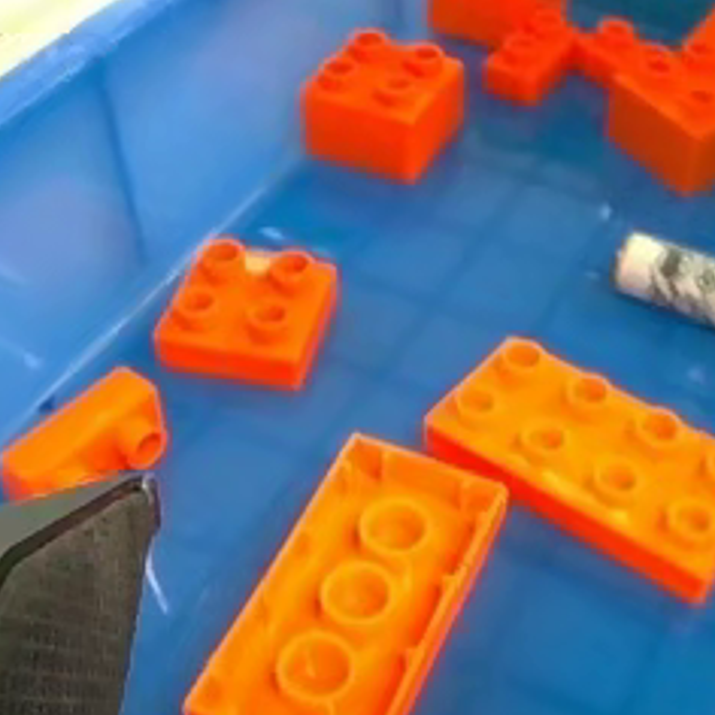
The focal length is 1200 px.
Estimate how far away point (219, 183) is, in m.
0.268
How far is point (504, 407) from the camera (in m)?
0.228
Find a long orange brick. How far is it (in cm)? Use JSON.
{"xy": [313, 680], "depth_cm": 18.6}
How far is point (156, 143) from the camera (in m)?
0.243
